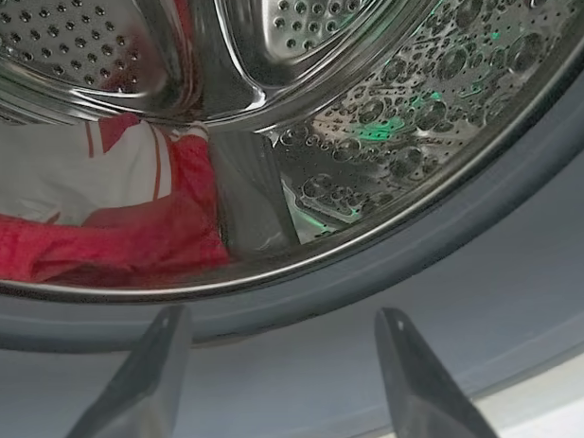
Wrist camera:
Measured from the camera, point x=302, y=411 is 16 centimeters away.
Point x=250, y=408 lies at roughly 16 centimeters from the camera.
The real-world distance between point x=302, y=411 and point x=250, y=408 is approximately 2 centimeters.
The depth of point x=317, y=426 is 16 centimeters.
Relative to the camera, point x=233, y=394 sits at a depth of 17 centimeters.
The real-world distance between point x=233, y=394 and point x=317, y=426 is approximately 3 centimeters.
